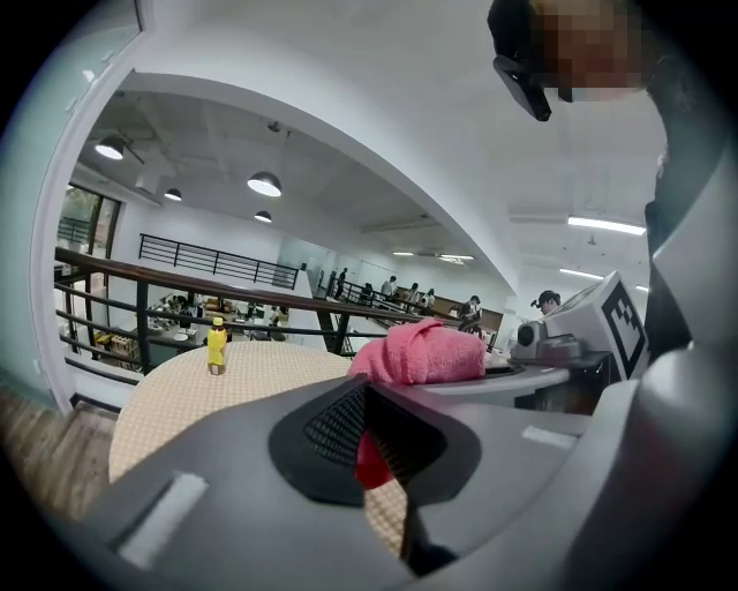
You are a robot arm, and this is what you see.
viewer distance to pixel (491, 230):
2.98 meters
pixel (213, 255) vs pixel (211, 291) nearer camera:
Pixel (211, 291)
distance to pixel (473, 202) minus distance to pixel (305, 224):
-4.19 meters
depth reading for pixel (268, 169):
4.05 meters
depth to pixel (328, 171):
4.18 meters
